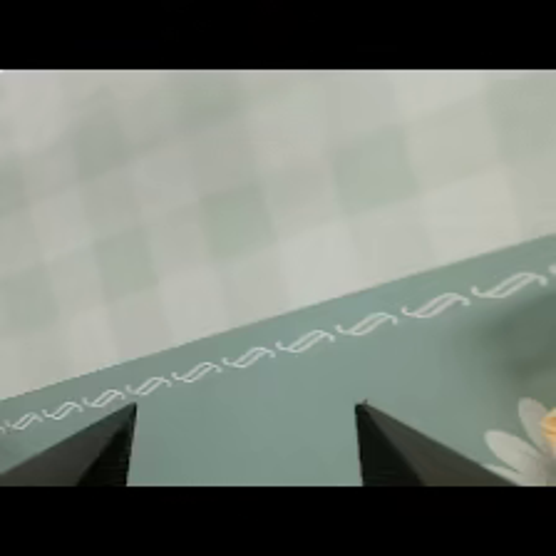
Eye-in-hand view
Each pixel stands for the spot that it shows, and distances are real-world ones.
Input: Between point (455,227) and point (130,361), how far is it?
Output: The real-world distance between point (130,361) and point (455,227) is approximately 8.5 inches.
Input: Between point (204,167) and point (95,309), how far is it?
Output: The real-world distance between point (95,309) and point (204,167) is approximately 4.8 inches.
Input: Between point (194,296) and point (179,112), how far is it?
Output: The real-world distance between point (179,112) and point (194,296) is approximately 4.5 inches.
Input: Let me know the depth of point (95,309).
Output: The estimated depth of point (95,309) from the camera is 15.2 inches.
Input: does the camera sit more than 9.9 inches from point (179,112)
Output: Yep.
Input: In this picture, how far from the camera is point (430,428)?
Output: The z-distance from the camera to point (430,428) is 12.0 inches.
